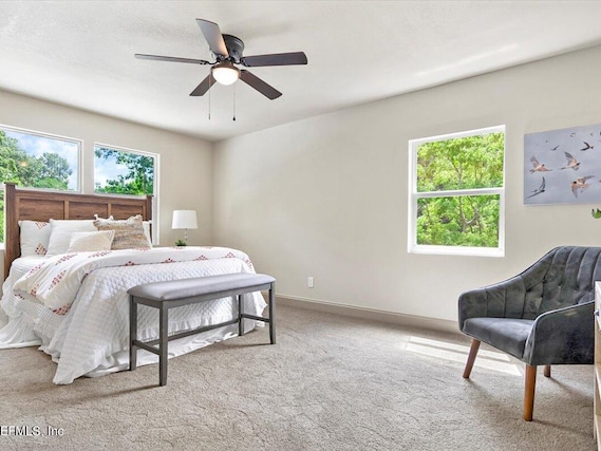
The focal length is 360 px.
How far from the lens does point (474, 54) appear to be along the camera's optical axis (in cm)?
294

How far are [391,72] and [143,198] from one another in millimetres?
3391

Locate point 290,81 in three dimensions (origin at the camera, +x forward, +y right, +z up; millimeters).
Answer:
(3442, -94, 1366)

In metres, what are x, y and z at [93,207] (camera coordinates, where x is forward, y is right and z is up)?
(4.17, -2.44, 0.21)

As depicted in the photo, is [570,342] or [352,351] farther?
[352,351]

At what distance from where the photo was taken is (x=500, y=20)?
8.07 ft

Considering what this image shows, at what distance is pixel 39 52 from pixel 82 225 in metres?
1.68

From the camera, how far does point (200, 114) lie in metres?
4.34

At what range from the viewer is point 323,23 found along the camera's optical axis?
2.48m

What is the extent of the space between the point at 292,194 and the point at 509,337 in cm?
319

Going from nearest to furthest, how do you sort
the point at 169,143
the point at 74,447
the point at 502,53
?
the point at 74,447 → the point at 502,53 → the point at 169,143

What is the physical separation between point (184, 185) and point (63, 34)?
289 centimetres

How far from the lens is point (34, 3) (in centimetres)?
219

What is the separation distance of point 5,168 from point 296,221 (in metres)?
3.24

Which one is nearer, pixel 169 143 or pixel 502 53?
pixel 502 53

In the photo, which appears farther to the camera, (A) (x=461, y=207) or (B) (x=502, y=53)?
(A) (x=461, y=207)

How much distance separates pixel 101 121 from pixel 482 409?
473cm

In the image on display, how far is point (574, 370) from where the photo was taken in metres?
2.66

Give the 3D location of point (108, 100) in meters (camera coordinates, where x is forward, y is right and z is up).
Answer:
(3.85, -2.09, 1.35)

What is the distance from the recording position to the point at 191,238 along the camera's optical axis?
5480 mm

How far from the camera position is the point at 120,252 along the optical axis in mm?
2779

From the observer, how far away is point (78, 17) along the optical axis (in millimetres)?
2339

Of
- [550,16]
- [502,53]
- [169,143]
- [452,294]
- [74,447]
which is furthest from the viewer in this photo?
[169,143]
